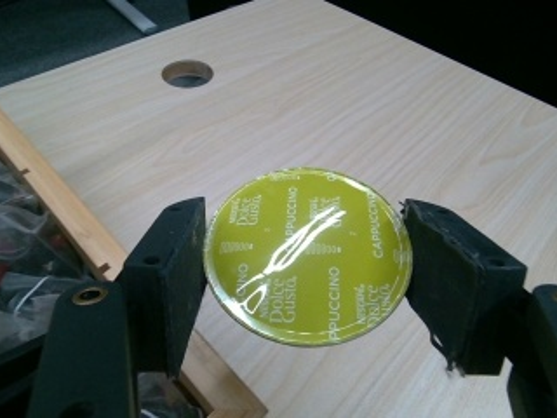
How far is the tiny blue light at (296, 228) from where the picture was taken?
I'd need a view that shows the tiny blue light, and this one doesn't.
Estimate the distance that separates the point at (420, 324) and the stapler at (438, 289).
The camera can't see the stapler from here.
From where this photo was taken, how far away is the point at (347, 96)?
36.5 cm
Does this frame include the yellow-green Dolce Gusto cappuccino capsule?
Yes
